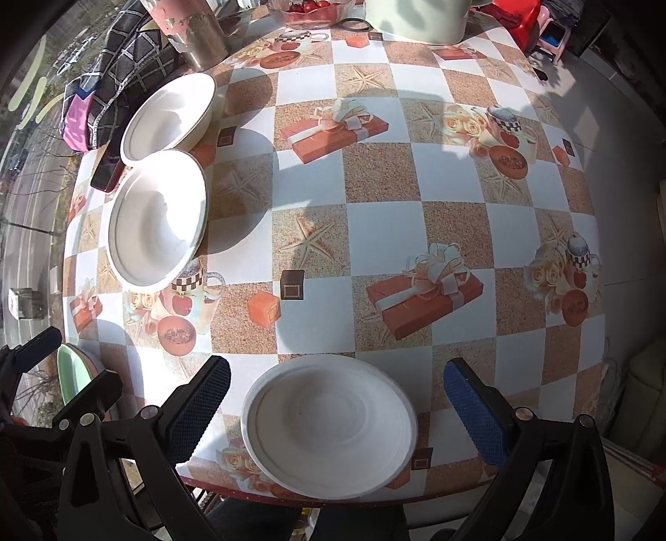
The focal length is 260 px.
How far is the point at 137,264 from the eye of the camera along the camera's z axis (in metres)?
0.207

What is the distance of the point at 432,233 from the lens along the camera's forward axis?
21.3 centimetres

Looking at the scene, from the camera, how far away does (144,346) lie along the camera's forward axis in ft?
0.746

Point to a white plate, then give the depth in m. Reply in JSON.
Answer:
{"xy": [330, 424], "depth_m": 0.206}

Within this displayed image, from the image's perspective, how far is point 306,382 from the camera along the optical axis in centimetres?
20.2

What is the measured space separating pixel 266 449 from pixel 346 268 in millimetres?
168

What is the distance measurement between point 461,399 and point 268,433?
0.164m

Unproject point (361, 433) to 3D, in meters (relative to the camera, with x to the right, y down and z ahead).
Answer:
(0.024, 0.134, 0.202)

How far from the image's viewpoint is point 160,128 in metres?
0.231

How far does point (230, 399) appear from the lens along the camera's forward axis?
219mm

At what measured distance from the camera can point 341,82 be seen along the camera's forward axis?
227mm

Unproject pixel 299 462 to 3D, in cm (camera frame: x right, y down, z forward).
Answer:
(-3.2, 15.8, 18.5)

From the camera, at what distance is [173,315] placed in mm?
226

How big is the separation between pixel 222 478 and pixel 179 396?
0.242m

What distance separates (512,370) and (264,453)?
0.242 metres
